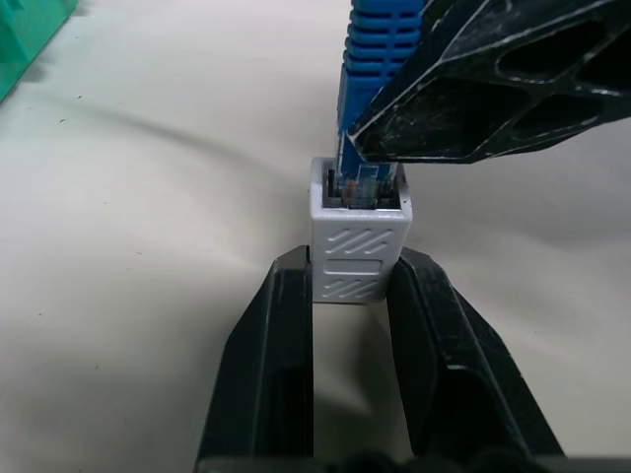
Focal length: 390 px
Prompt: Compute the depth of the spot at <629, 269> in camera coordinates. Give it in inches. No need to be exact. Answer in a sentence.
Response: The distance from the camera to the spot at <629, 269> is 4 inches.

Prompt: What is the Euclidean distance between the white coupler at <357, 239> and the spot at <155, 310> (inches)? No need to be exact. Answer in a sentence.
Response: Measured point to point, the white coupler at <357, 239> and the spot at <155, 310> are 2 inches apart.

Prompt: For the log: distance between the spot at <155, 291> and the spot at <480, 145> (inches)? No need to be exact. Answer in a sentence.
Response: Between the spot at <155, 291> and the spot at <480, 145>, the distance is 3 inches.

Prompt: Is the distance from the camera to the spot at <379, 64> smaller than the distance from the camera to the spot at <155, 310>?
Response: Yes.

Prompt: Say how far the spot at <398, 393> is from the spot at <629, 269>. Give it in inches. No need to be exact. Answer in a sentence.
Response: Taking depth into account, the spot at <398, 393> and the spot at <629, 269> are 3 inches apart.

